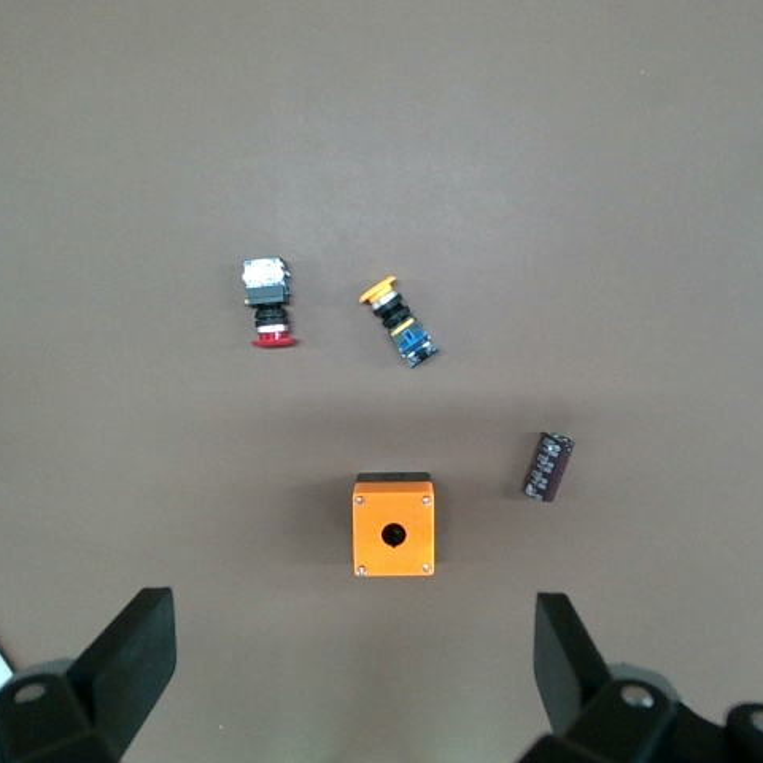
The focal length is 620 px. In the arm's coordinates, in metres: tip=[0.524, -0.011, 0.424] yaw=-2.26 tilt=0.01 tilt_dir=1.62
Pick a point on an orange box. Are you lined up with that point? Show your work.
Orange box: pixel (395, 526)
Spot straight below the gripper: (387, 392)
Gap right in the picture ~ 0.005 m
Gap up in the picture ~ -0.116 m
Picture right, in the arm's axes = (cos(yaw), sin(yaw)) = (cos(-2.26), sin(-2.26)) = (-0.636, -0.772)
Picture up, in the arm's axes = (-sin(yaw), cos(yaw)) = (0.772, -0.636)
Move = gap right * picture right + gap up * picture up = 0.005 * (-0.636, -0.772) + (-0.116) * (0.772, -0.636) = (-0.093, 0.070) m
New position = tip + move = (0.524, -0.011) + (-0.093, 0.070) = (0.431, 0.059) m
Distance to move = sqrt((-0.093)**2 + 0.070**2) = 0.116 m
Lined up (within 0.02 m)? 0.116 >= 0.02, so no
